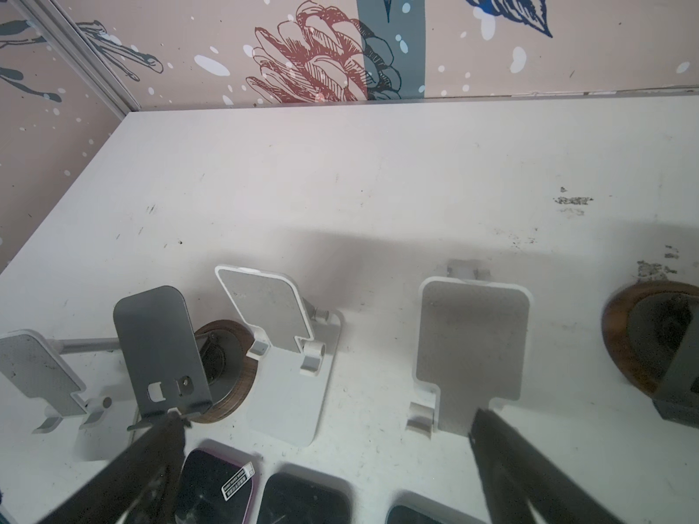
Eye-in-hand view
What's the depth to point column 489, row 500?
Roughly 8.8 centimeters.
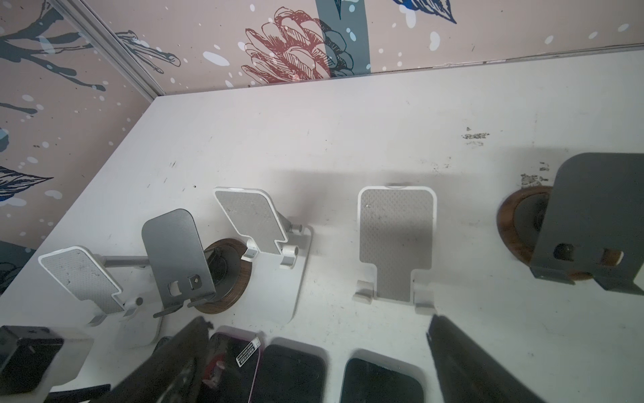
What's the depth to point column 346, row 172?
Roughly 33.8 centimeters.
